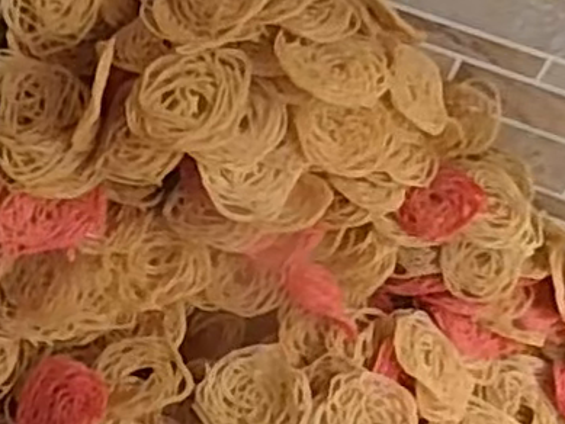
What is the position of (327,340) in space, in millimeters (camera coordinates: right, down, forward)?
(28, 82, 594)

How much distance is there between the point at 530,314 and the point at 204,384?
0.252 meters

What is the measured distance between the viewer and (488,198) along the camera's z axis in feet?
2.112

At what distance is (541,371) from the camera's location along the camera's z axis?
2.241 feet

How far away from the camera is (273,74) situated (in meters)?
0.506

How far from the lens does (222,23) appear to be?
1.626 feet

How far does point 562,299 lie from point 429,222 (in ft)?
0.431

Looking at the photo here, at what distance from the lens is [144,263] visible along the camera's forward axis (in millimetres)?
518

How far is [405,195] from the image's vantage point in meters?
0.616

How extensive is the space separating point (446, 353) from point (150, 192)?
8.91 inches

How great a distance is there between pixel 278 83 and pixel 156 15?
0.249ft

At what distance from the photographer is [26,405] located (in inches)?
21.50

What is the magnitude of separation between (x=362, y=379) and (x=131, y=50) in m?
0.239

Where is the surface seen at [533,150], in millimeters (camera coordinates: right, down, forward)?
(169, -42, 664)

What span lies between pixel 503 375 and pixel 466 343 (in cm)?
5.1

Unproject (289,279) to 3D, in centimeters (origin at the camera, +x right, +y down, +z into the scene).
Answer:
(0.4, 4.2, 57.5)

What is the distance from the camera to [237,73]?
1.619ft

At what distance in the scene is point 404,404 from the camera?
567 mm
